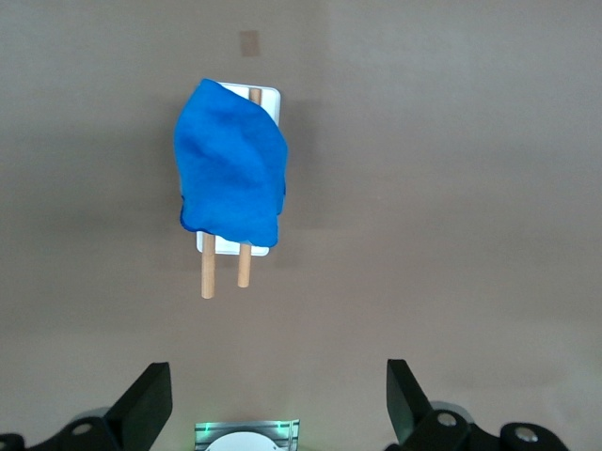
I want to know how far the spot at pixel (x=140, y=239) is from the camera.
It's roughly 53.2 cm from the lens.
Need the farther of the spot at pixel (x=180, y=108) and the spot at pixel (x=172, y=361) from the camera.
the spot at pixel (x=172, y=361)
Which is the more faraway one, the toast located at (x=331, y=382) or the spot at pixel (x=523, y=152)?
I can't find the toast in this picture.
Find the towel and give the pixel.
(x=230, y=174)
